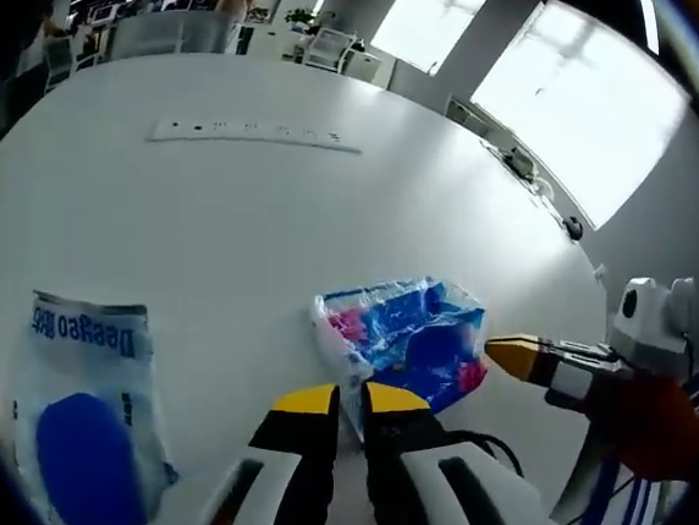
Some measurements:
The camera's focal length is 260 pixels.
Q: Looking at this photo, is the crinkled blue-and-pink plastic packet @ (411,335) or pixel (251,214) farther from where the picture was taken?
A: My answer is pixel (251,214).
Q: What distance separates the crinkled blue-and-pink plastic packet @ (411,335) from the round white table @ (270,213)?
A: Somewhere around 15 centimetres.
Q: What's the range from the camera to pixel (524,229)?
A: Somewhere near 53 centimetres.
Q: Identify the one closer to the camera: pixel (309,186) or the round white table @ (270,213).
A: It looks like the round white table @ (270,213) is nearer.
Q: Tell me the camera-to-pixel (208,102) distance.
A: I'd estimate 29 centimetres.
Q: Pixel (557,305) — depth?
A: Roughly 38 centimetres from the viewpoint.
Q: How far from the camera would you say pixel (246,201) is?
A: Around 21 centimetres.
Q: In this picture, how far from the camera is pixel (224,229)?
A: I'd say 18 centimetres.
